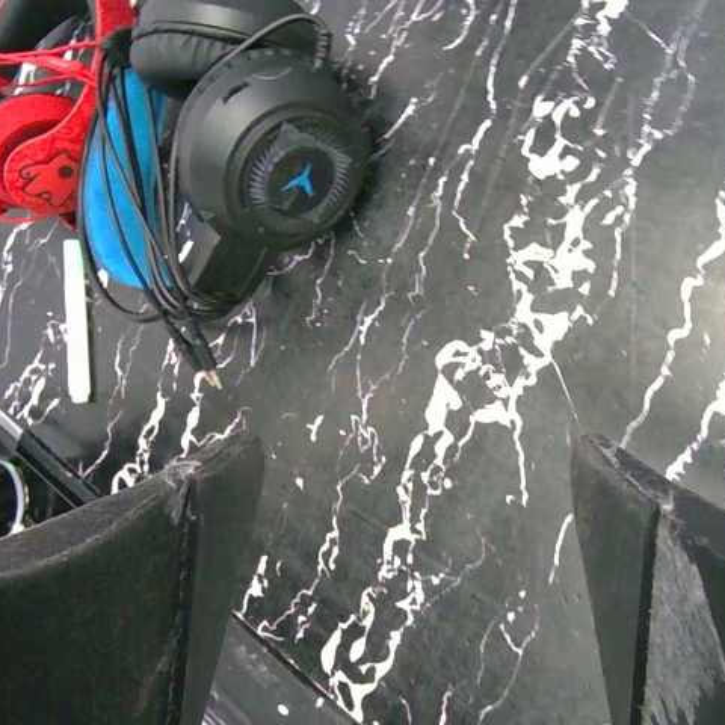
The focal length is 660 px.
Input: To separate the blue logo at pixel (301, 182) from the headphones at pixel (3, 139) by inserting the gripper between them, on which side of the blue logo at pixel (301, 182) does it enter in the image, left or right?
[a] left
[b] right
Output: a
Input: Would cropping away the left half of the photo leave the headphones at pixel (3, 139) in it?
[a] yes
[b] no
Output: b
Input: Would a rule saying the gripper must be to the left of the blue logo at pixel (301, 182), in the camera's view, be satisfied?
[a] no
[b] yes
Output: a
